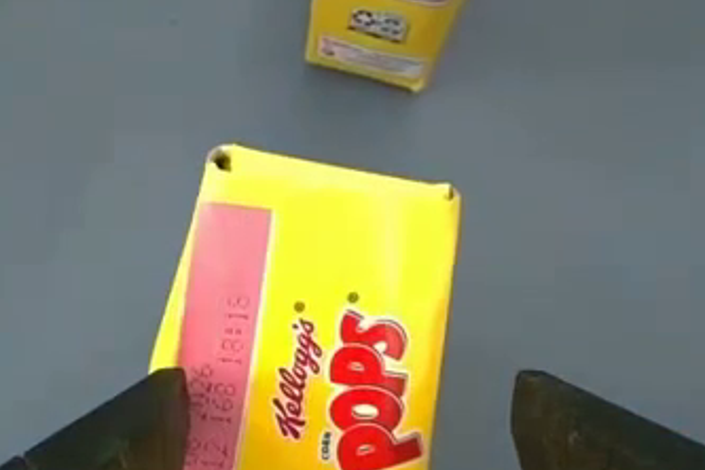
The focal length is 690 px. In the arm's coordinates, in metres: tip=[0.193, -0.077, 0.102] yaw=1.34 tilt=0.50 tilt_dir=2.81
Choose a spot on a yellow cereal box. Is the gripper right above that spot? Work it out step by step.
Yellow cereal box: at (299, 335)
Where the gripper would land: (353, 399)
Gap right in the picture ≈ -0.009 m
Gap up in the picture ≈ 0.009 m
Picture right, in the arm's axes = (cos(yaw), sin(yaw)) = (cos(1.34), sin(1.34)) = (0.229, 0.973)
Picture up, in the arm's axes = (-sin(yaw), cos(yaw)) = (-0.973, 0.229)
Move = gap right * picture right + gap up * picture up = -0.009 * (0.229, 0.973) + 0.009 * (-0.973, 0.229) = (-0.011, -0.007) m
Goal = tip + move = (0.193, -0.077) + (-0.011, -0.007) = (0.182, -0.084) m
Distance to move = sqrt((-0.011)^2 + (-0.007)^2) = 0.013 m
Lined up (within 0.02 m)? 0.013 < 0.02, so yes
